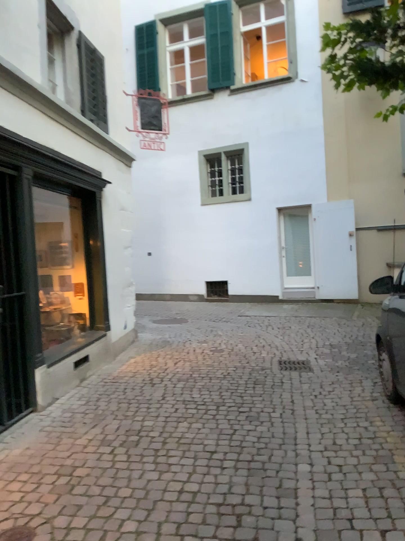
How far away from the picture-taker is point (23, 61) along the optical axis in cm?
415

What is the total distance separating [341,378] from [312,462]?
1866 mm

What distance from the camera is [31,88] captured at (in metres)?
4.26

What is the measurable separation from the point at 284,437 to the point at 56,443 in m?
1.67

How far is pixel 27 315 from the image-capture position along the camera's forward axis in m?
4.11

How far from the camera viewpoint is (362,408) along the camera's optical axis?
375 cm

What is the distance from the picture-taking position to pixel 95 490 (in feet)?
8.63

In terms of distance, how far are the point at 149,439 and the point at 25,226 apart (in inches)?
85.9

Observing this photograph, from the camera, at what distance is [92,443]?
128 inches

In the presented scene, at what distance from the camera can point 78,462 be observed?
9.76 ft

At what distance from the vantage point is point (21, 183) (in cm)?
404

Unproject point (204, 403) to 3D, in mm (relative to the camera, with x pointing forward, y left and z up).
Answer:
(4062, -27, -1261)

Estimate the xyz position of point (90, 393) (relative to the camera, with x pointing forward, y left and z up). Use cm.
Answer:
(439, 109, -126)

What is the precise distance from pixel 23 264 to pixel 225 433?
91.0 inches

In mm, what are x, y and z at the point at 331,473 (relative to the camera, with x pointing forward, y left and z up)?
(2730, -791, -1273)

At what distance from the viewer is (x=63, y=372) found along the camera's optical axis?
4.50 meters

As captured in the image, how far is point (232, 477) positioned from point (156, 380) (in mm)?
2152
